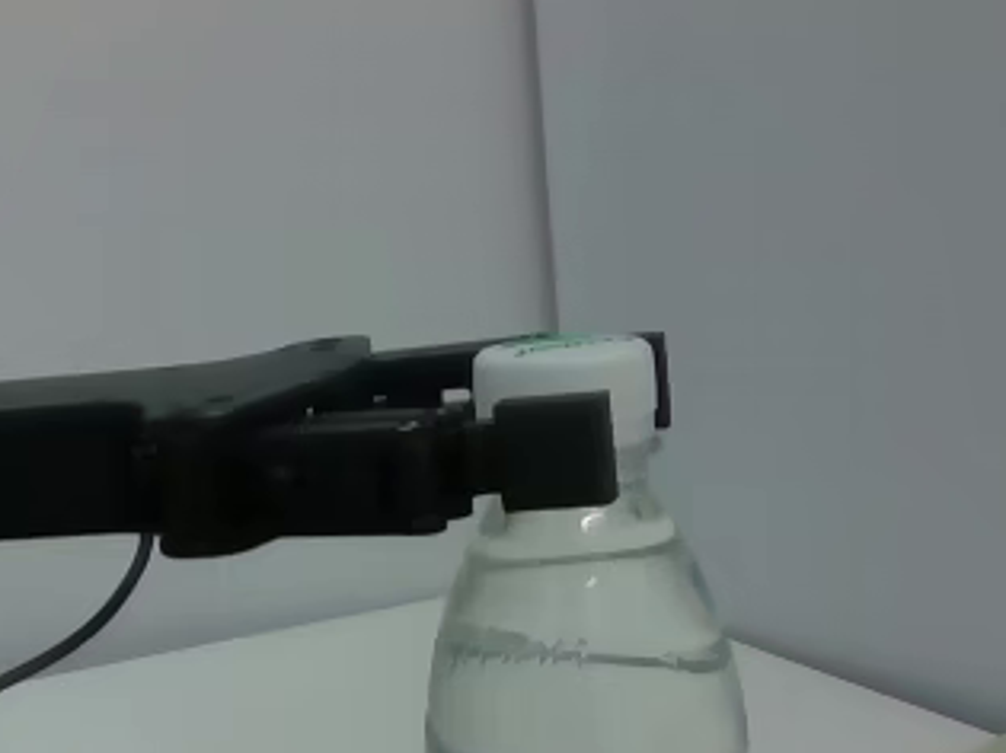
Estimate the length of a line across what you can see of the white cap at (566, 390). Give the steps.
Actual size: about 3.1 cm
Edges: (474, 390), (656, 390)
Size in the image = 656 - 474 = 182 px
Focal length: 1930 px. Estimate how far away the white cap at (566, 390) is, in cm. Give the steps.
Distance from the camera = focal length * actual size / size in the image = 1930 * 3.1 / 182 = 32.9 cm
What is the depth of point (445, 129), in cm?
82.5
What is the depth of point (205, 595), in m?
0.841
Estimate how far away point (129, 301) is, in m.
0.797
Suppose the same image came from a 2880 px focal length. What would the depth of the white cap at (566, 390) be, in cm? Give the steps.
Distance from the camera = focal length * actual size / size in the image = 2880 * 3.1 / 182 = 49.1 cm
